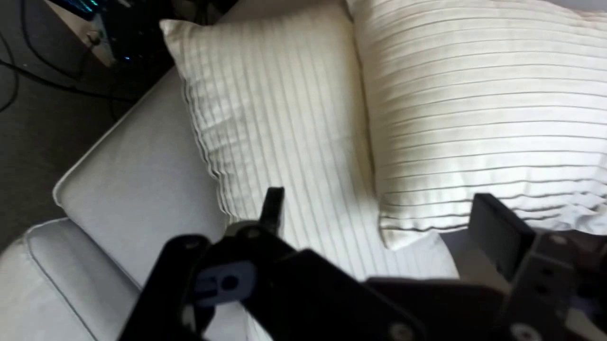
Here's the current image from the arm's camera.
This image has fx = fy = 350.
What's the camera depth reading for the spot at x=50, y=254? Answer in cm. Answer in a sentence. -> It's 49.9 cm away.
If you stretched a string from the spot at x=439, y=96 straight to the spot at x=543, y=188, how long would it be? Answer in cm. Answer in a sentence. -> My estimate is 15.1 cm.
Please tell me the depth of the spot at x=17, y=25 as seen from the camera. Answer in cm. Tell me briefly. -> Looks like 99.1 cm.
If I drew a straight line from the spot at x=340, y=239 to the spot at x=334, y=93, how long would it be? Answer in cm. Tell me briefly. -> Roughly 16.8 cm in a straight line.
